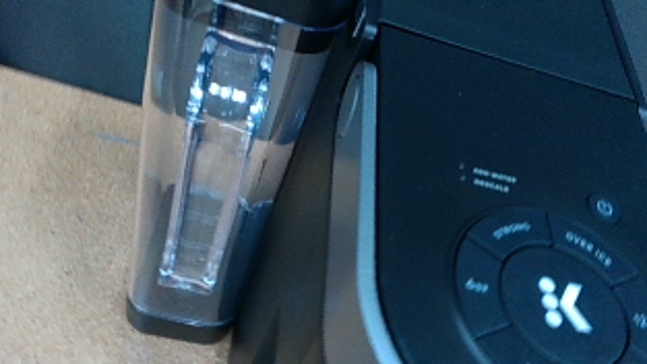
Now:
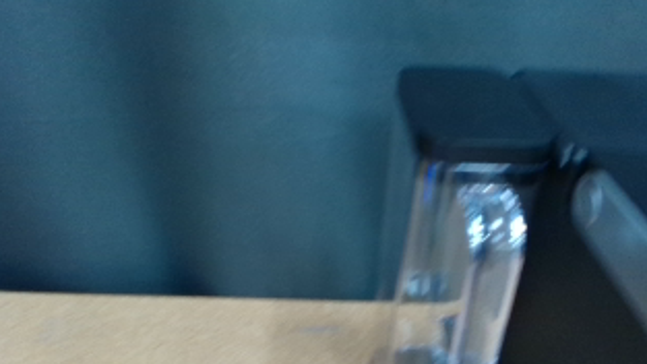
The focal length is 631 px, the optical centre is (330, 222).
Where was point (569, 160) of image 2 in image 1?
[358, 32]
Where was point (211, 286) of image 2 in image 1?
[0, 50]
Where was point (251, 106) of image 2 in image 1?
out of view
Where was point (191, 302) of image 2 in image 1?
out of view
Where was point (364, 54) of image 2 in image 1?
out of view
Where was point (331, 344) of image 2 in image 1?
[129, 163]
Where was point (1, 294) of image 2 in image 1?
out of view
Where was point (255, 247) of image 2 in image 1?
[58, 20]
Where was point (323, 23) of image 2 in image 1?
out of view
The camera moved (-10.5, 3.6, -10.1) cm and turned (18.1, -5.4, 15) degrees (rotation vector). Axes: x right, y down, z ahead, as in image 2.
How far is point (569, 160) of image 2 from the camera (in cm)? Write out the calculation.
Match in image 1: (358, 32)
Lens distortion: small
With the camera's turn undone = (358, 32) rotated by (-18.1, 5.4, -15) degrees = (392, 226)
Disparity in x = 392 − 569 = -177 px
Pixels from centre = 392 − 330 = 62 px
Depth = (focal length × move right − pixels from centre × move ahead) / disparity = (631 × (-10.5) − 62 × (-10.1)) / (-177) = (-6625.5 − (-626.2)) / (-177) = -5999.3 / (-177) = 33.9 cm
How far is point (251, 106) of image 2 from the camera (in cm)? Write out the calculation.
Match in image 1: out of view, so can't triangulate
Estimated depth ≈ 56.9 cm
